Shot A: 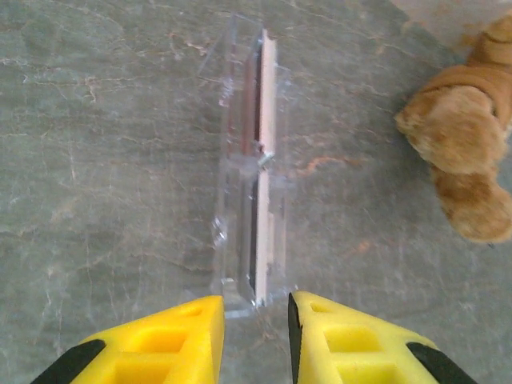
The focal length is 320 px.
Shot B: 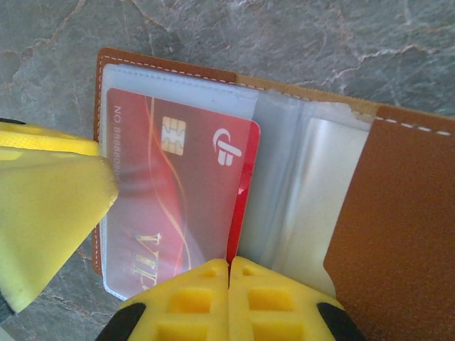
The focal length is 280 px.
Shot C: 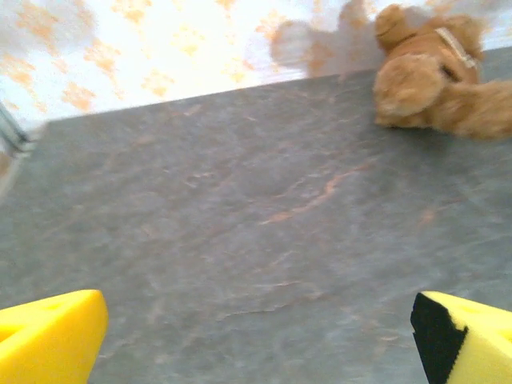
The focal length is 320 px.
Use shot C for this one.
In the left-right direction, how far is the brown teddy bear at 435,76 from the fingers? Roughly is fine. It's 18 centimetres right.
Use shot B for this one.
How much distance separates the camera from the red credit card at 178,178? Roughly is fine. Maybe 9 centimetres.
